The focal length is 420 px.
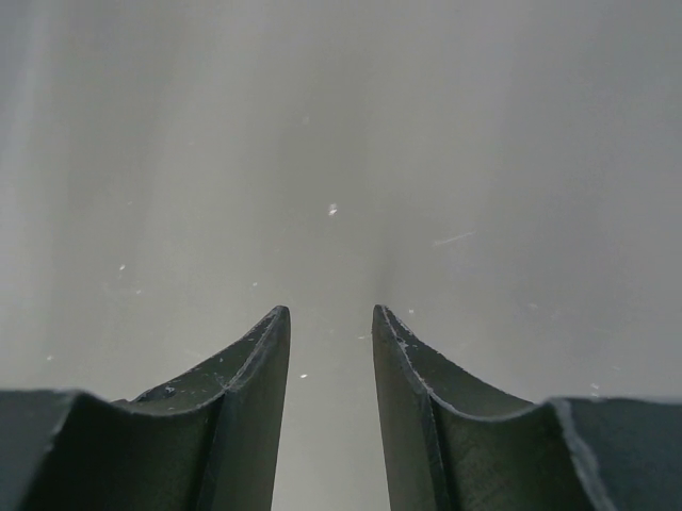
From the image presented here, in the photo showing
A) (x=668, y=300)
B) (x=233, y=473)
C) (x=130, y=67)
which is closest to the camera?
(x=233, y=473)

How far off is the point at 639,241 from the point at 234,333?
246 mm

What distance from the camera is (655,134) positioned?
0.223 meters

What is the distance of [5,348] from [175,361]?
5.67 inches

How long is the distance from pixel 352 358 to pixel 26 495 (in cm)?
23.7

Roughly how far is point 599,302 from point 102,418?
255 millimetres

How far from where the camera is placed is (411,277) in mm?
251

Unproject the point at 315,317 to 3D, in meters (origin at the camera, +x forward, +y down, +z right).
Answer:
(0.263, 0.037, -0.016)

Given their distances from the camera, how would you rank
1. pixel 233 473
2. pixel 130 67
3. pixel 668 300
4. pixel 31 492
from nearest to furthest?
pixel 31 492 < pixel 233 473 < pixel 668 300 < pixel 130 67

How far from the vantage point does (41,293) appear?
1.003ft

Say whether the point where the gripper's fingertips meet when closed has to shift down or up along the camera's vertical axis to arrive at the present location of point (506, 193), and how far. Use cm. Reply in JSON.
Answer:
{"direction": "up", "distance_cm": 5.8}

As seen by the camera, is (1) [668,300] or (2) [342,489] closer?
(1) [668,300]

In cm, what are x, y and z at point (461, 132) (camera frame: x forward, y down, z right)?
(24.3, -7.4, 7.1)

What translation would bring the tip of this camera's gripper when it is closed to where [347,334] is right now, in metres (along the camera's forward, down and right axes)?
(0.111, 0.027, 0.008)

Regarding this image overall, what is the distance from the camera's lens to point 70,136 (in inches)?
11.69

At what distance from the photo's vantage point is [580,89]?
0.753 feet

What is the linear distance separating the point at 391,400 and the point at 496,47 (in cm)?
22.3

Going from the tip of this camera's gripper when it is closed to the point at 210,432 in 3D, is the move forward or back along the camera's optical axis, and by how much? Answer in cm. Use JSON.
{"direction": "back", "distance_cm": 9.4}

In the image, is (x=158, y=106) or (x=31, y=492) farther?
(x=158, y=106)

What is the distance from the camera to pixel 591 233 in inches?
9.06

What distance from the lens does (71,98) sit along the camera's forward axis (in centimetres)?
29.6

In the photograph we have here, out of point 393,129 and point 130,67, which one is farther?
point 130,67

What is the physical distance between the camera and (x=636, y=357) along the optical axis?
8.94 inches

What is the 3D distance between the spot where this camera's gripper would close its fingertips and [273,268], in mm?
127

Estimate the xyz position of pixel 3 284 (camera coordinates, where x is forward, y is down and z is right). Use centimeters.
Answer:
(31.2, 2.0, -25.5)

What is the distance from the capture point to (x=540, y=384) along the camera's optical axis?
0.237 m

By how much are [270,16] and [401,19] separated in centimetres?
8.4
